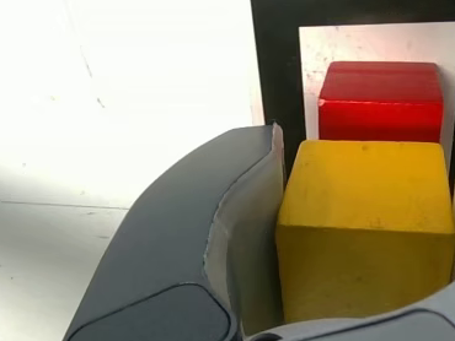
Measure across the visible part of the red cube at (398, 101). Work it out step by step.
Actual size ≈ 3.9 cm
Edge pixels: (319, 101), (443, 101)
Size in the image = 443 − 319 = 124 px
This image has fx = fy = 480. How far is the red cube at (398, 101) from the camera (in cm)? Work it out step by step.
Depth = focal length × actual size ÷ size in the image = 480 × 3.9 ÷ 124 = 15.1 cm
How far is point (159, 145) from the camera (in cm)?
22.8
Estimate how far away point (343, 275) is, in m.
0.12
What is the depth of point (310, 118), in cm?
20.5
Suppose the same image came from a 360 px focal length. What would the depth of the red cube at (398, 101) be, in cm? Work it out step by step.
Depth = focal length × actual size ÷ size in the image = 360 × 3.9 ÷ 124 = 11.3 cm
